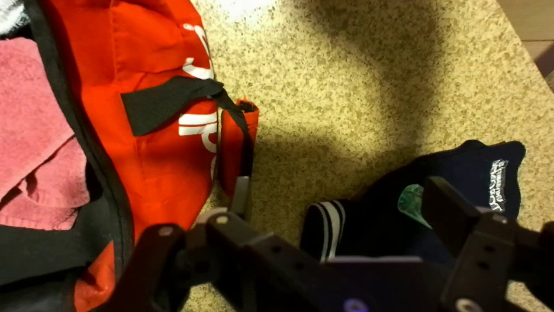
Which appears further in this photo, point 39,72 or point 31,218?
point 31,218

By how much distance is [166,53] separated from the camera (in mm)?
243

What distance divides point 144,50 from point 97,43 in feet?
0.100

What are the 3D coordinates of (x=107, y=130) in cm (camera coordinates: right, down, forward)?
(-13.5, -2.0, 24.9)

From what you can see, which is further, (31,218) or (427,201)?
(31,218)

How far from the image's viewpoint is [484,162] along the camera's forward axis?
397 mm

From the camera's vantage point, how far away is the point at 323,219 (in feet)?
1.250

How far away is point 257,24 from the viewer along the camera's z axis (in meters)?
0.337

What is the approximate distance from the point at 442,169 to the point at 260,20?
27.8 centimetres

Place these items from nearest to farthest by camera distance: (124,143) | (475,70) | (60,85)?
(60,85) → (124,143) → (475,70)

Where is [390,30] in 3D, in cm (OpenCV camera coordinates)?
(12.3, -14.0, 35.3)

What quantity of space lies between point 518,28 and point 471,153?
39.5 cm

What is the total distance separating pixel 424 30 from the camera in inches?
14.04

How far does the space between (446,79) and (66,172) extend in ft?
1.360

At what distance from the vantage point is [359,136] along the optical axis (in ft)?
1.283

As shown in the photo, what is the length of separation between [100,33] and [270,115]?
0.195 metres

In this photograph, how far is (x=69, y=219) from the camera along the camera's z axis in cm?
33.9

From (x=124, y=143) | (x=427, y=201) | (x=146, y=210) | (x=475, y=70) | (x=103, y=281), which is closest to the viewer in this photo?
(x=427, y=201)

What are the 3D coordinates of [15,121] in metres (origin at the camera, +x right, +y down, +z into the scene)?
(-0.221, -0.030, 0.266)

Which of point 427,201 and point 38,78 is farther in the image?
point 38,78

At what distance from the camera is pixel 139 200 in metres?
0.288

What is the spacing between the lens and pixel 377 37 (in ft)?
1.161

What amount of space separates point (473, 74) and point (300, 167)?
0.770ft
